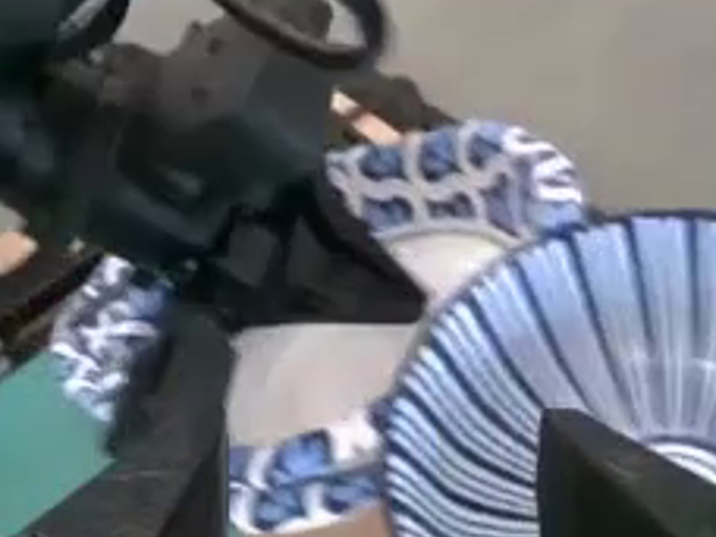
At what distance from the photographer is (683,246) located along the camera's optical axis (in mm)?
247

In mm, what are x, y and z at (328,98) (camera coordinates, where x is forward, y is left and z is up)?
(307, 9, 51)

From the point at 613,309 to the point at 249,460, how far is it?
0.153 metres

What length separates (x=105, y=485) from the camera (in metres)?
0.084

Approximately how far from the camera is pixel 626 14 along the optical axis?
6.921 feet

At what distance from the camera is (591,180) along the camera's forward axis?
1797 mm

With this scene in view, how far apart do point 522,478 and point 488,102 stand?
1.826 m

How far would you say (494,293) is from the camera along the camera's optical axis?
0.253 meters

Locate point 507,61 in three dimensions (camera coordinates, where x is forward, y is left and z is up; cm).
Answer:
(210.8, -30.0, 42.2)

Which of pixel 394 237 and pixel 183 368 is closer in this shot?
pixel 183 368

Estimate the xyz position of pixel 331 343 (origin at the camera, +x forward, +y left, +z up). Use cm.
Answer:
(35.9, 1.0, -2.7)

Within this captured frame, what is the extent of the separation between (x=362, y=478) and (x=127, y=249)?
0.109m

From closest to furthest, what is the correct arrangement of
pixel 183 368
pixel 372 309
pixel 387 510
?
pixel 387 510 < pixel 183 368 < pixel 372 309

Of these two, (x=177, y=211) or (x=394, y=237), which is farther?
(x=394, y=237)

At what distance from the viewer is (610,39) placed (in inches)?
81.25

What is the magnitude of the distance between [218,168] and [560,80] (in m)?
1.801

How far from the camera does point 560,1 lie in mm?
2198

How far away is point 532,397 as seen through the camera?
25.7 cm

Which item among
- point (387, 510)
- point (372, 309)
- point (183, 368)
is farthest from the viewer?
point (372, 309)

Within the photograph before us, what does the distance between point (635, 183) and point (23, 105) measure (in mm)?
1571

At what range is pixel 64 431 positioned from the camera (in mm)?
676

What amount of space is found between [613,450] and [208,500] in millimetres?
37

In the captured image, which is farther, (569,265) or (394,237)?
(394,237)
